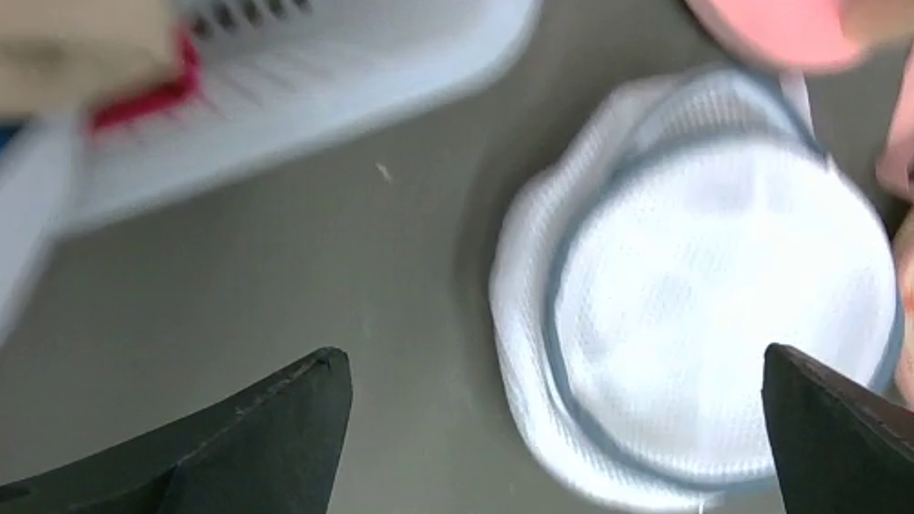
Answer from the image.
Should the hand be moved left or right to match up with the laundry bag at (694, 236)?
right
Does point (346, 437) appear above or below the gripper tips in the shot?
below
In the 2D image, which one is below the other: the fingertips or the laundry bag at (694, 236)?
the fingertips
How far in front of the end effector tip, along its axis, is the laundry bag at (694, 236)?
12 cm
